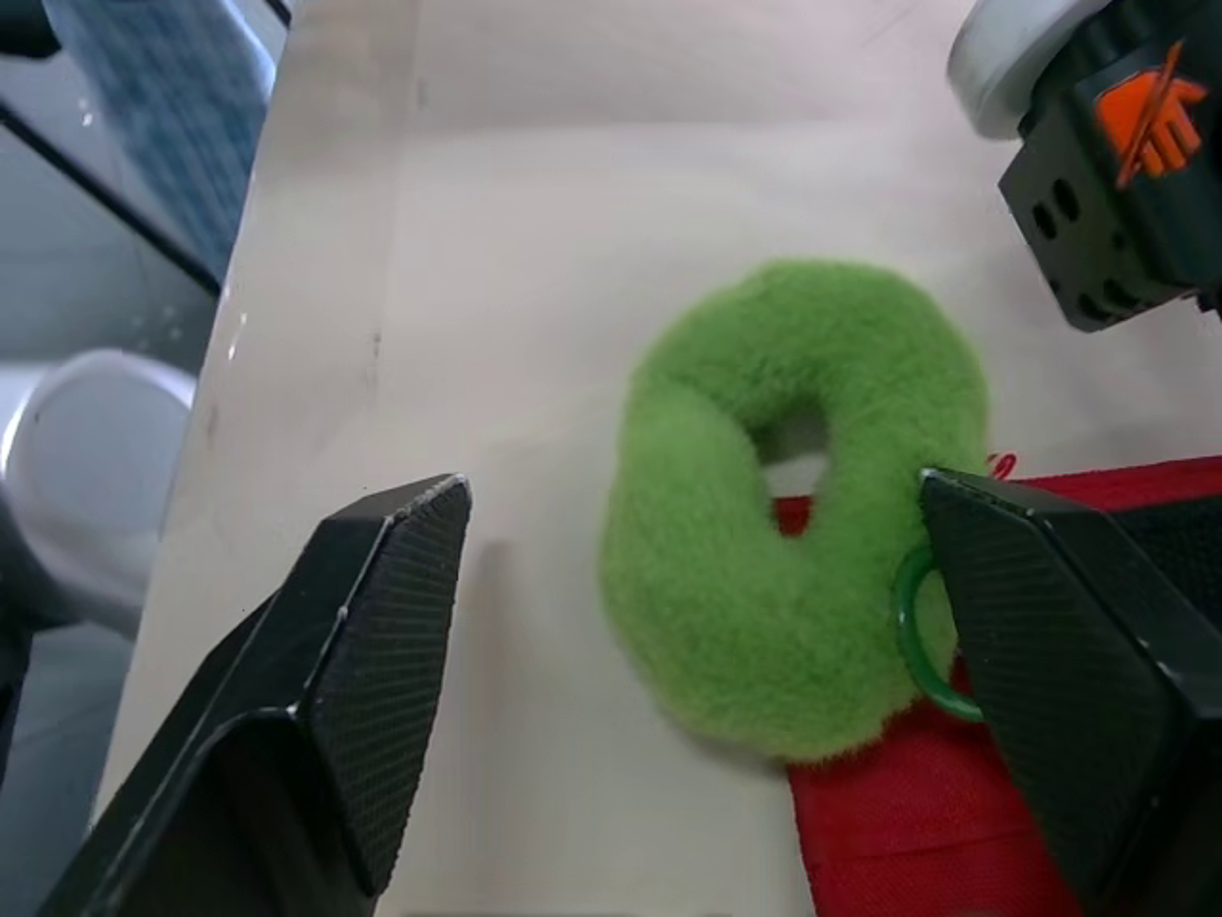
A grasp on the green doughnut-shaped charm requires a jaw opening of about 0.05 m.
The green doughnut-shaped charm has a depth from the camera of 0.10 m.
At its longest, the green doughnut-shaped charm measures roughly 0.08 m.
